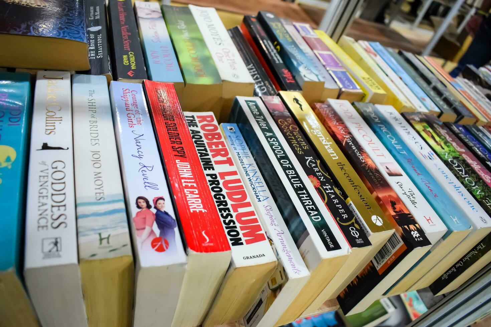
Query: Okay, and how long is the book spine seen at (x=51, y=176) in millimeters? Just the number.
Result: 167
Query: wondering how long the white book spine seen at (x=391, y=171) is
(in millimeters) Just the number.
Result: 211
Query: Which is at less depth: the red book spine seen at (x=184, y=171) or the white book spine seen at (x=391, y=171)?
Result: red book spine
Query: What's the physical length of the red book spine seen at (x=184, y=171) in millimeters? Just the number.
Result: 175
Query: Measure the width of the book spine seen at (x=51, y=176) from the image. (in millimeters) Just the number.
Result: 38
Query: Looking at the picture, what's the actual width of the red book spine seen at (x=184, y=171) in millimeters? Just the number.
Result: 33
